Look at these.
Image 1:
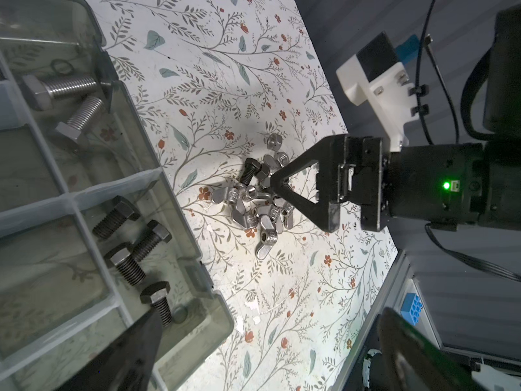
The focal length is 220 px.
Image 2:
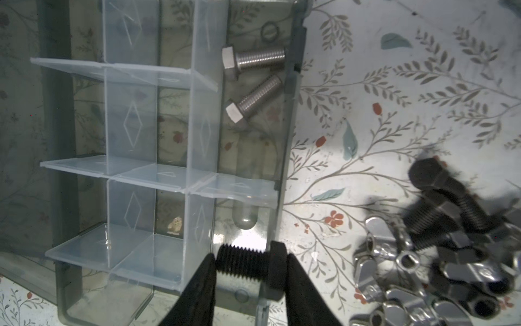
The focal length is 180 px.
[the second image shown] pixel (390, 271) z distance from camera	16.4 cm
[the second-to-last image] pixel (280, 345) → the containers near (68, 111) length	32.8 cm
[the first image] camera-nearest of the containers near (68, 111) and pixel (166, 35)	The containers near (68, 111)
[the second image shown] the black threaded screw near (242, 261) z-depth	9.6 cm
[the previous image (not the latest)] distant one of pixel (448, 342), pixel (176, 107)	Pixel (448, 342)
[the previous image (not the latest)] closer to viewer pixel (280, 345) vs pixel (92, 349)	Pixel (92, 349)
